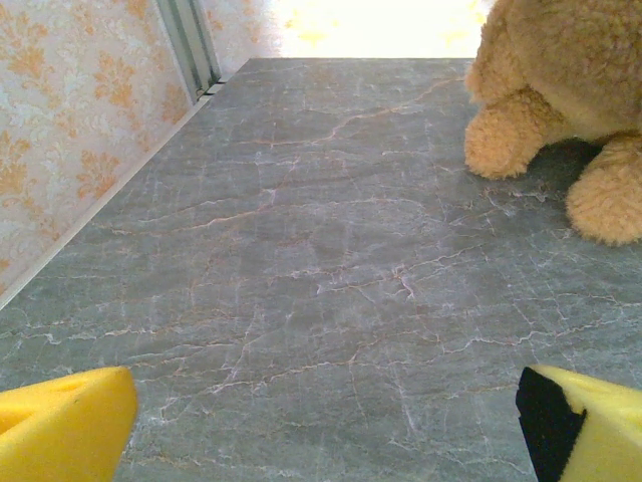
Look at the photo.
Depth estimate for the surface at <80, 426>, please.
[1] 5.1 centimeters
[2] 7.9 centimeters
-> [2]
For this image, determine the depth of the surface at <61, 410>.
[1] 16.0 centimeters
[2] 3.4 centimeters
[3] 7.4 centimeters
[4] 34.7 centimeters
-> [3]
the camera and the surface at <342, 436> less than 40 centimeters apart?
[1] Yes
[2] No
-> [1]
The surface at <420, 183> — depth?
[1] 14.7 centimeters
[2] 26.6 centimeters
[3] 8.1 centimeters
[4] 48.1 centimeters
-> [2]
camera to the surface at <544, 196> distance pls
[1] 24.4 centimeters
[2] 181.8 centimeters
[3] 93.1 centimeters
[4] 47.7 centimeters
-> [1]
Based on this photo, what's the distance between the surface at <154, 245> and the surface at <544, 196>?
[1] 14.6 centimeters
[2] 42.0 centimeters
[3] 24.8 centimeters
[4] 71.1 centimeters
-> [3]
